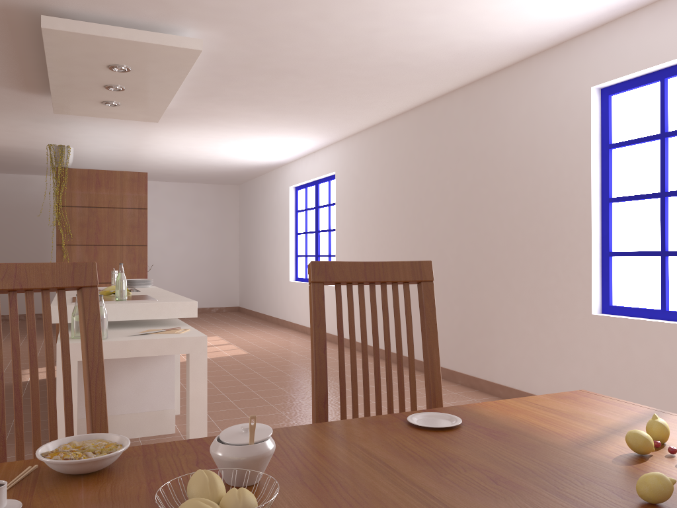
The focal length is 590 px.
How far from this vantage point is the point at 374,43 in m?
3.93

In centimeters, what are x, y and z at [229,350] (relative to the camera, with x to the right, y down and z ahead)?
(-125, 111, 671)

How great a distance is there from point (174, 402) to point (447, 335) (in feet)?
8.21

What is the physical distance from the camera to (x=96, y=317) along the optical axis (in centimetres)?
127

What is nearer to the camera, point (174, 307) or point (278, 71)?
point (174, 307)

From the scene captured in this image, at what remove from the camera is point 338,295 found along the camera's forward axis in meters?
1.50

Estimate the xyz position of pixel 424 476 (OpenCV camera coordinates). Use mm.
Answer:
(130, 336, 885)

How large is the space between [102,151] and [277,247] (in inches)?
117

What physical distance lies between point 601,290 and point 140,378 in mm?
2902

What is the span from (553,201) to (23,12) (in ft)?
11.5

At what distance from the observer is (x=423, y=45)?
3.96m

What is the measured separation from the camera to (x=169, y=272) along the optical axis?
11.1m

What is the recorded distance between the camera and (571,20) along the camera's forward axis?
11.6 feet

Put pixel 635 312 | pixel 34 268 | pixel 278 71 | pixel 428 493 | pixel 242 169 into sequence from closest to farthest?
pixel 428 493, pixel 34 268, pixel 635 312, pixel 278 71, pixel 242 169

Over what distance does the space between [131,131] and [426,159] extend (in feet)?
11.2

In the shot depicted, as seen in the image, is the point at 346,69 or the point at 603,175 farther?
the point at 346,69

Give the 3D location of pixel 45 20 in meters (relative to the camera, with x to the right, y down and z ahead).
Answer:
(-1.64, -1.31, 3.29)

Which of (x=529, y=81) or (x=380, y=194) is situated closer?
(x=529, y=81)

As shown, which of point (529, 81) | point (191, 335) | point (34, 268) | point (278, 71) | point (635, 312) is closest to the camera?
point (34, 268)

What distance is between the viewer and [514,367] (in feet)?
14.2

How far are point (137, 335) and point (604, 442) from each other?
2685 millimetres

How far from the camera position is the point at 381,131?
6.24m

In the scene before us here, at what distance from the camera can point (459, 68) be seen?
4437mm
